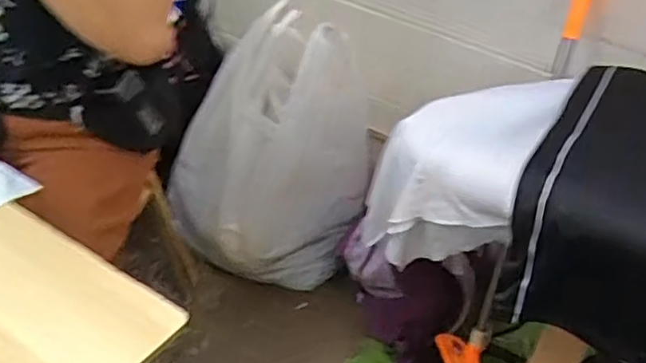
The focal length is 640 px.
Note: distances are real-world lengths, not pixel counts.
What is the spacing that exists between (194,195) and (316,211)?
0.917ft

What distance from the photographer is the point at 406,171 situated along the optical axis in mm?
917

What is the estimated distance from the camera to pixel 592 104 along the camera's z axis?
2.731 feet

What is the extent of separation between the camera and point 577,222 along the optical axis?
72.5 cm

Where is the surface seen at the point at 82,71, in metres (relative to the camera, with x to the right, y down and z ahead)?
(-0.349, -0.160, 0.947)

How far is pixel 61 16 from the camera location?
736 millimetres

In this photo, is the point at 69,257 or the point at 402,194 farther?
the point at 402,194

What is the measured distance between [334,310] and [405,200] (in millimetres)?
626

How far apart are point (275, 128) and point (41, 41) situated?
0.581 metres

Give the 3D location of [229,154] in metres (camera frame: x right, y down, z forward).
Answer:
(-0.202, -0.059, 1.402)

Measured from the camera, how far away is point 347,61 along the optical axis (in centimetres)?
132.3

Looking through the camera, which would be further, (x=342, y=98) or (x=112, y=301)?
(x=342, y=98)

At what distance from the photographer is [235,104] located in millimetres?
1357

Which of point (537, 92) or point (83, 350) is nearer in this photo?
point (83, 350)

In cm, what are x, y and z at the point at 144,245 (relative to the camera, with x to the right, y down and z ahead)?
(-44.6, 16.0, 161.9)

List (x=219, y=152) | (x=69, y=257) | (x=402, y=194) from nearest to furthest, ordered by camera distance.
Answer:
(x=69, y=257), (x=402, y=194), (x=219, y=152)

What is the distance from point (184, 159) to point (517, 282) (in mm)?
847

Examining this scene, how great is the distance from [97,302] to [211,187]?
0.722 meters

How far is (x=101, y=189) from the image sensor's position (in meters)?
1.050

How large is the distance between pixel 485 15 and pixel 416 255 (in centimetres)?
49.0

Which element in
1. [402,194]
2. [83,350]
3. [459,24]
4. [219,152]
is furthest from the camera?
[219,152]

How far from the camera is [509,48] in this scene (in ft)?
3.910

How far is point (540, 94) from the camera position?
0.935 metres
